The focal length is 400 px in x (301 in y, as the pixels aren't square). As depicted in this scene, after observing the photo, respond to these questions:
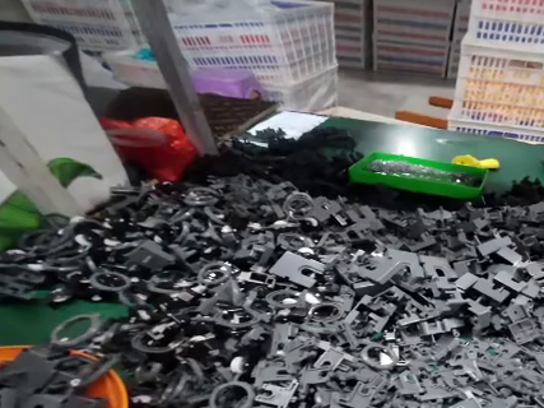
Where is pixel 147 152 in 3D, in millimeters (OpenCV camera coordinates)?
(-182, -99, 830)

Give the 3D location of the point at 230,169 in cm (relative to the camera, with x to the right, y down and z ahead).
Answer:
(-5.8, -7.2, 80.2)

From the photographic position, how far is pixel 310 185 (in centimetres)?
76.0

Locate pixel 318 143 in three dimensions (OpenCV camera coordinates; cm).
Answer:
(11.1, -17.8, 99.9)

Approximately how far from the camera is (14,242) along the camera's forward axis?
0.650 meters

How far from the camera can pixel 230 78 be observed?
101.98 inches

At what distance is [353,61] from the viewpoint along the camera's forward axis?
467.7cm

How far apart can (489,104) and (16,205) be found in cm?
194.6

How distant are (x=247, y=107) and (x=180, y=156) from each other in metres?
0.489

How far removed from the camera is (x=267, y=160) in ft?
2.694

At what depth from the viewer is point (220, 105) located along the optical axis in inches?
51.09

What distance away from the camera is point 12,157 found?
60.0cm

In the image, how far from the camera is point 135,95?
1.515 m

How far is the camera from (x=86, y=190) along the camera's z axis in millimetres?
720
